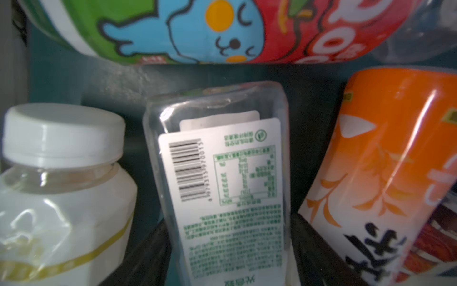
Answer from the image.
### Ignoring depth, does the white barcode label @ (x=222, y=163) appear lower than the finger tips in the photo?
No.

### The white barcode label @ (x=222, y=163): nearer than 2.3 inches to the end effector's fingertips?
Yes.

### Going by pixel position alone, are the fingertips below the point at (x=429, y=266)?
No.

